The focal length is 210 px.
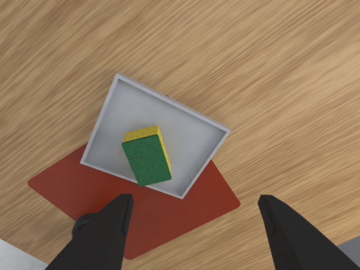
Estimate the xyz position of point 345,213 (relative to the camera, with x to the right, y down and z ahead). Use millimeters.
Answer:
(390, 184, 488)

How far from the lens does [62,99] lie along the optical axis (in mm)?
311

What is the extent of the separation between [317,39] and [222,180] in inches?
11.05

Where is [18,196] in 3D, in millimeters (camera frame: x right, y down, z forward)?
(-302, 117, 387)

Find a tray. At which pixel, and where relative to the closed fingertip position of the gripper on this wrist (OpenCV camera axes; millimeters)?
(175, 126), offset (-17, -53, 214)

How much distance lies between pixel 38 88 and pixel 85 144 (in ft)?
0.353

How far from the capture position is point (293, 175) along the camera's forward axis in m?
0.420

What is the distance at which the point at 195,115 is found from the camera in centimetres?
32.5

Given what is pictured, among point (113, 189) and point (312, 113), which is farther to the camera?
point (113, 189)

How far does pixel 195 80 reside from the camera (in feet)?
1.034

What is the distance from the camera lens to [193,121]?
342mm

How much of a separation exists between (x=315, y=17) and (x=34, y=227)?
620 mm

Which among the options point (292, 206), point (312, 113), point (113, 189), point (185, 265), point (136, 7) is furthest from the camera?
point (185, 265)

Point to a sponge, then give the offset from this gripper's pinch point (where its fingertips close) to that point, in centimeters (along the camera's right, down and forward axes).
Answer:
(147,156), offset (-6.0, -0.7, 18.9)

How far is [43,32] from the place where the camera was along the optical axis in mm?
270

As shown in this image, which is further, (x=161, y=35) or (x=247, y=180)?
(x=247, y=180)

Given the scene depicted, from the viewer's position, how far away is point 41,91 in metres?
0.304

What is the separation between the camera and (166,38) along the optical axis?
285 mm

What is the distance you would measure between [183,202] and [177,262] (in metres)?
0.208
